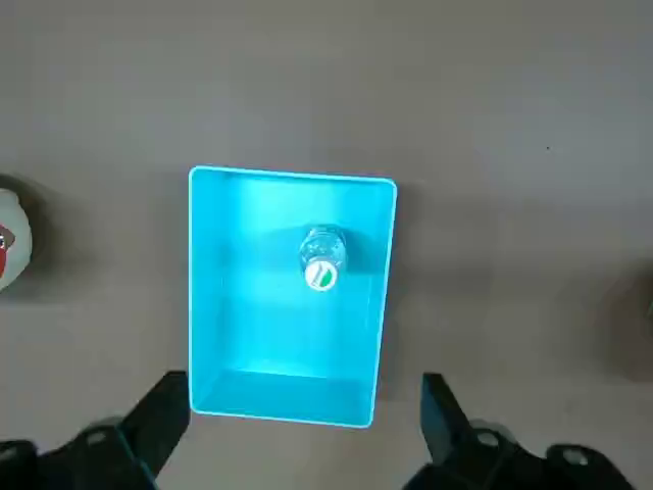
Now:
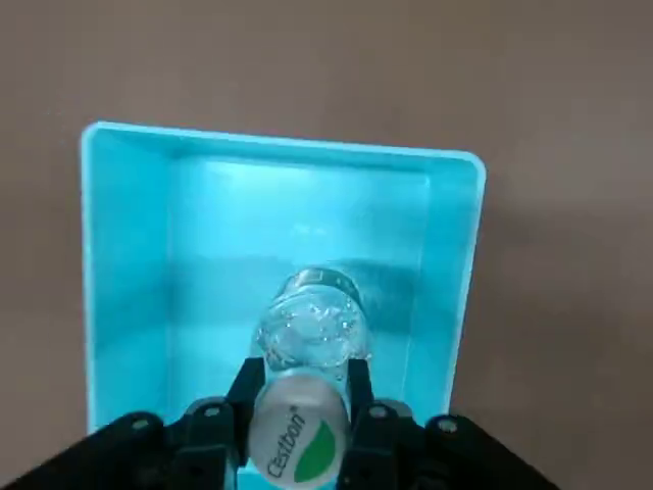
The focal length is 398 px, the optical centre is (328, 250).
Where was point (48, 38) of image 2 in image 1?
[151, 108]
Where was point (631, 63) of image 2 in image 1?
[493, 119]
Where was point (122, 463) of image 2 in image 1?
on the gripper
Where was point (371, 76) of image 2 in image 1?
[343, 128]
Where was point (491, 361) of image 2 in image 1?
[421, 298]
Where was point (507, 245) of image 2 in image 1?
[427, 226]
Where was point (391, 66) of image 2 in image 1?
[354, 122]
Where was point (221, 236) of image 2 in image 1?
[255, 224]
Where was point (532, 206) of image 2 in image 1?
[441, 203]
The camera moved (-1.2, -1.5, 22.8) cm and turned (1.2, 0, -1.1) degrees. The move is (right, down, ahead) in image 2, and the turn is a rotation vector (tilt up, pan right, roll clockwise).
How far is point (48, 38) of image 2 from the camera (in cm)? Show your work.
Match in image 1: (151, 108)
Lens distortion: small
Without the rotation = (151, 108) rotated by (-1.2, 0, 1.1) degrees = (155, 114)
Shift in x = 155 - 48 = 107 px
Pixels from centre = 155 - 328 = -173 px
Depth = (focal length × move right - pixels from centre × move ahead) / shift = (398 × (-1.2) - (-173) × 22.8) / 107 = (-477.6 - (-3944.4)) / 107 = 3466.8 / 107 = 32.4 cm
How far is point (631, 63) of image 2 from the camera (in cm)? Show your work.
Match in image 1: (493, 119)
Lens distortion: small
Without the rotation = (493, 119) rotated by (-1.2, 0, 1.1) degrees = (494, 131)
Shift in x = 494 - 631 = -137 px
Pixels from centre = 494 - 328 = 166 px
Depth = (focal length × move right - pixels from centre × move ahead) / shift = (398 × (-1.2) - 166 × 22.8) / (-137) = (-477.6 - 3784.8) / (-137) = -4262.4 / (-137) = 31.1 cm
